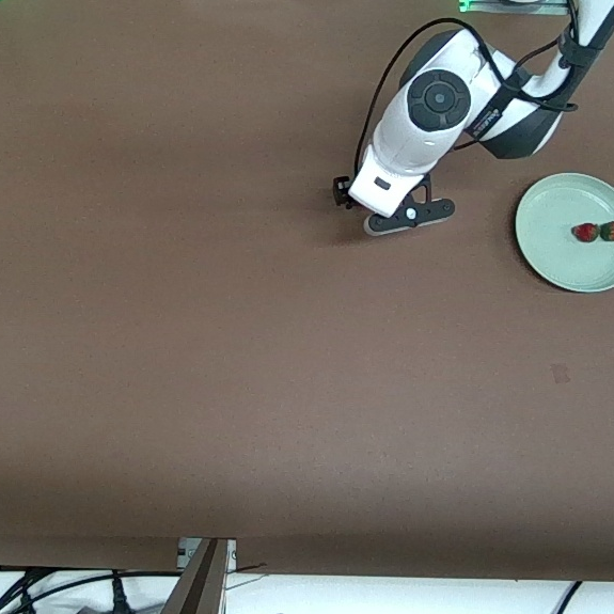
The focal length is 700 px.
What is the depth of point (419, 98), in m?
0.753
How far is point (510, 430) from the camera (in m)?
1.011
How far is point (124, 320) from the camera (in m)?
1.065
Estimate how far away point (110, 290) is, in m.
1.080
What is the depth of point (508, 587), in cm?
95.4
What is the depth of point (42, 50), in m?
1.221
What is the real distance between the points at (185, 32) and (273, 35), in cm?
15.5
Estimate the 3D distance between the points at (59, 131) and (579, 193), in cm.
86.0
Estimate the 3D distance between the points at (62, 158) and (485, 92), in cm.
67.1
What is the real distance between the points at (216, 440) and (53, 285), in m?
0.344
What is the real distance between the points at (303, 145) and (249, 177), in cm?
10.8
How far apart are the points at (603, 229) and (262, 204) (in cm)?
53.6
